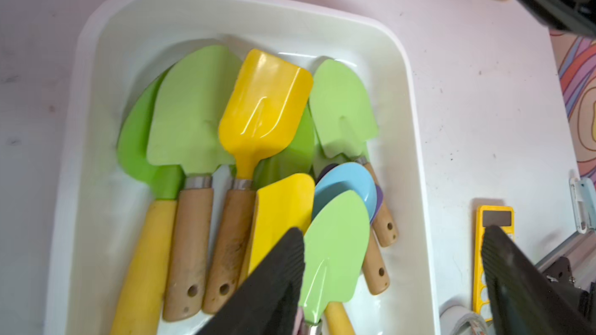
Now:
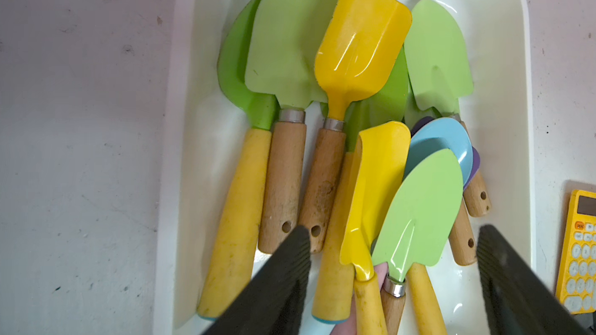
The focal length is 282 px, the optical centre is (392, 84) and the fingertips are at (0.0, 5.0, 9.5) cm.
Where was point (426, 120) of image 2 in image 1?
[330, 167]
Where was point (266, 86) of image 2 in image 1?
[170, 158]
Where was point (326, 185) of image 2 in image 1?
[234, 243]
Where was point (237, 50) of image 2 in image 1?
[138, 128]
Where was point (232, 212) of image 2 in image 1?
[132, 287]
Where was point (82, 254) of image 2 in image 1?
out of view
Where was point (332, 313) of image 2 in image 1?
out of view
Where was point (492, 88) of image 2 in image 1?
[392, 131]
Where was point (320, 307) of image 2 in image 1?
out of view
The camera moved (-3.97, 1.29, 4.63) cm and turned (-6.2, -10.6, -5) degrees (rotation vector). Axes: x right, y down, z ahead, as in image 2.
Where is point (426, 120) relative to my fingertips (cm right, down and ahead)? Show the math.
Match in image 1: (330, 167)
Lens distortion: small
Without the rotation = (330, 167) rotated by (6.2, 10.6, 5) degrees = (379, 130)
Shift in x = 379 − 426 = -47 px
Pixels from centre = 379 − 392 = -13 px
Depth = (focal length × move right − pixels from centre × move ahead) ÷ shift = (282 × (-3.97) − (-13) × 4.63) ÷ (-47) = (-1119.54 − (-60.19)) ÷ (-47) = -1059.35 ÷ (-47) = 22.5 cm
Right of the camera ≈ 2.7 cm
Down from the camera ≈ 2.7 cm
Offset = (right, down, depth) − fingertips = (2.7, 2.7, 22.5) − (0.0, 5.0, 9.5) = (2.7, -2.3, 13.0) cm
If I closed now, would that point be between the fingertips? no
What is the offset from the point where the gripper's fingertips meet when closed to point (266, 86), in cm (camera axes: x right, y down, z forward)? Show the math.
Match in image 1: (170, 158)
Lens distortion: small
Without the rotation = (170, 158) rotated by (6.2, 10.6, 5) degrees = (244, 105)
Shift in x = 244 − 266 = -22 px
Pixels from centre = 244 − 392 = -148 px
Depth = (focal length × move right − pixels from centre × move ahead) ÷ shift = (282 × (-3.97) − (-148) × 4.63) ÷ (-22) = (-1119.54 − (-685.24)) ÷ (-22) = -434.3 ÷ (-22) = 19.7 cm
Right of the camera = (x − centre x) × depth ÷ focal length = (266 − 392) × 19.7 ÷ 282 = -8.8 cm
Down from the camera = (y − centre y) × depth ÷ focal length = (86 − 84) × 19.7 ÷ 282 = 0.1 cm
Offset = (right, down, depth) − fingertips = (-8.8, 0.1, 19.7) − (0.0, 5.0, 9.5) = (-8.8, -4.9, 10.2) cm
If I closed now, would that point be between the fingertips? no
